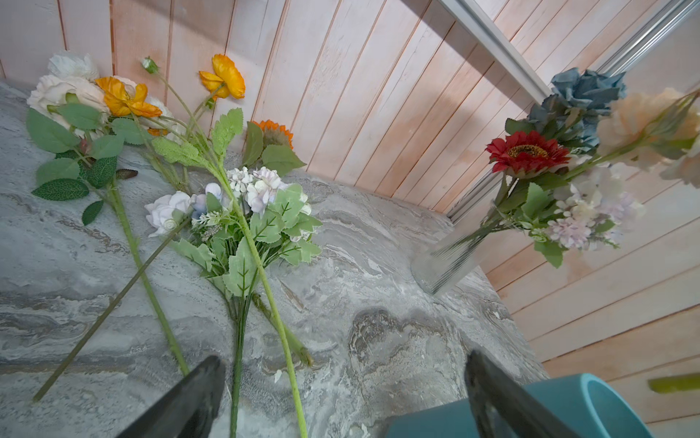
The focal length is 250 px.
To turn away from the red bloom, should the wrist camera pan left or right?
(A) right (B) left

B

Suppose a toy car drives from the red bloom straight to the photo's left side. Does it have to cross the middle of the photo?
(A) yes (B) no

A

